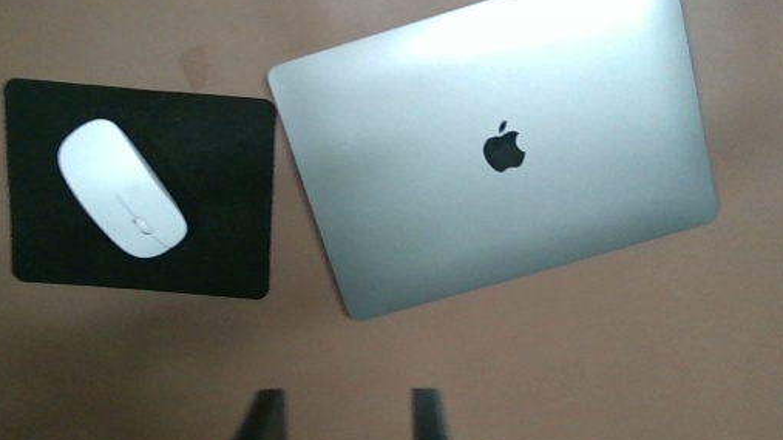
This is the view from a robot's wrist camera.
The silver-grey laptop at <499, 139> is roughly 0.21m across.
